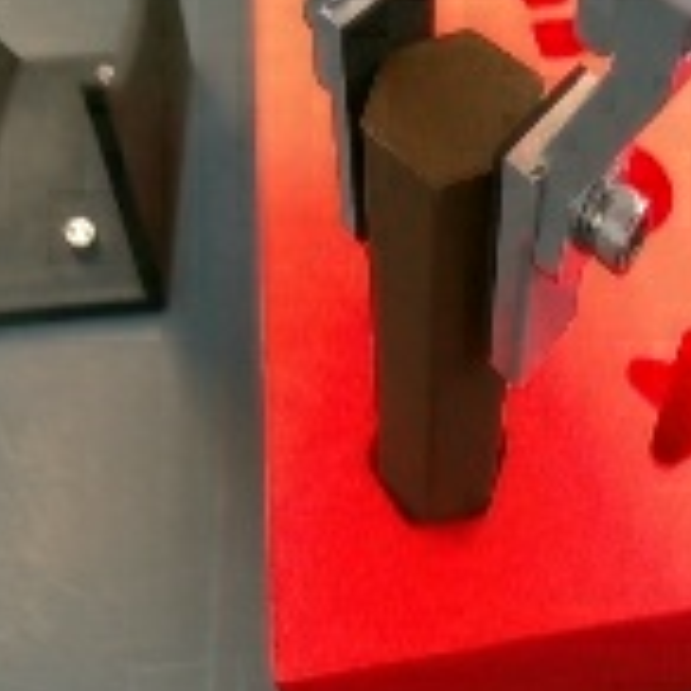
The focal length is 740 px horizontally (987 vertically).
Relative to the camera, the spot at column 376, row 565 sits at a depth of 0.171 meters.
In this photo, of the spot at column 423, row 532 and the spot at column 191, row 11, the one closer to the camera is the spot at column 423, row 532.
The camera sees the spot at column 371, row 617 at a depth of 0.164 meters.
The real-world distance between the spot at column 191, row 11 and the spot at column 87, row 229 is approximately 0.131 meters.
